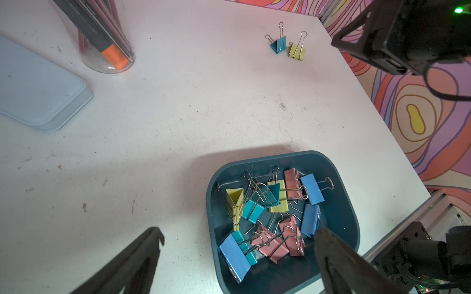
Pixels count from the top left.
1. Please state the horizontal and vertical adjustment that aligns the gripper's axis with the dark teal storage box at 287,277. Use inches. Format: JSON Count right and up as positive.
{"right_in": 2.8, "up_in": -6.6}
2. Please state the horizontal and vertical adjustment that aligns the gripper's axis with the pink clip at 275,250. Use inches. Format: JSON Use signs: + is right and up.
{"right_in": 2.4, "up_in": -6.6}
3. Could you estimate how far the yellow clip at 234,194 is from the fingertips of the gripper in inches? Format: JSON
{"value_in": 5.8}
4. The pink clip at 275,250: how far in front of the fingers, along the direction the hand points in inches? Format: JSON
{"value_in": 3.9}
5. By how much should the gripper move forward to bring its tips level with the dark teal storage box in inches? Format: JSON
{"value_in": 2.5}
